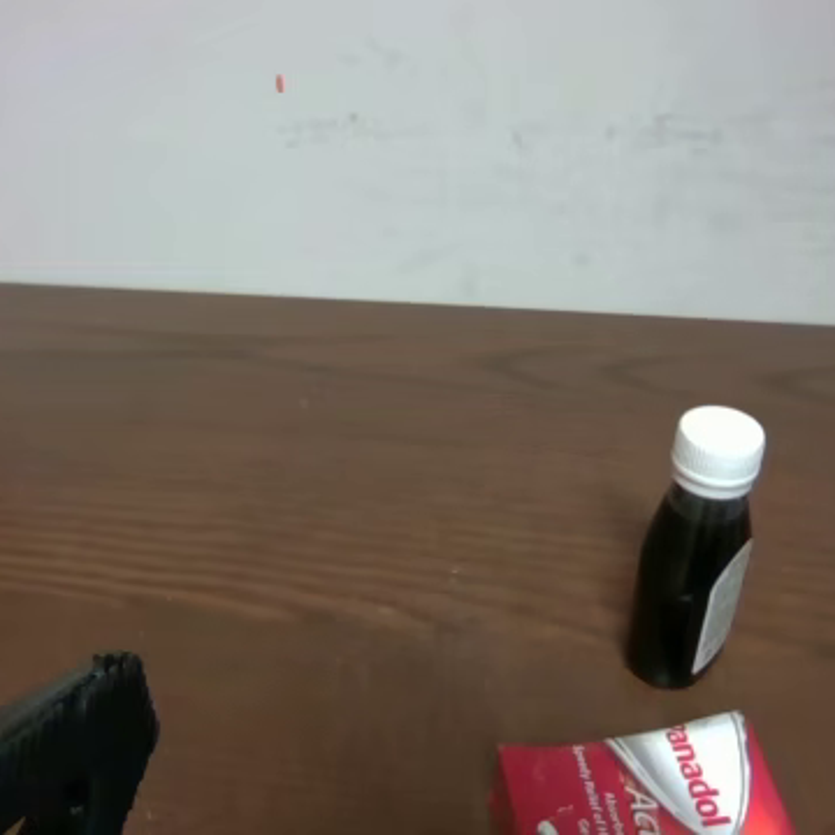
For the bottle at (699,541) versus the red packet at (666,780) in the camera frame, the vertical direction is up.
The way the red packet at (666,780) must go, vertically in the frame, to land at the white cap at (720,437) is up.
